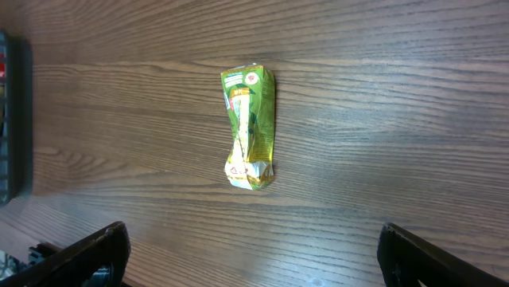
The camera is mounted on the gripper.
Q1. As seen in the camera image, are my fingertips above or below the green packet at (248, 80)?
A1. below

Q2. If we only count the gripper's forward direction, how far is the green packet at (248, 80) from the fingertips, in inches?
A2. 8.4 inches

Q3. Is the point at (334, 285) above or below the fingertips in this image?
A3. below

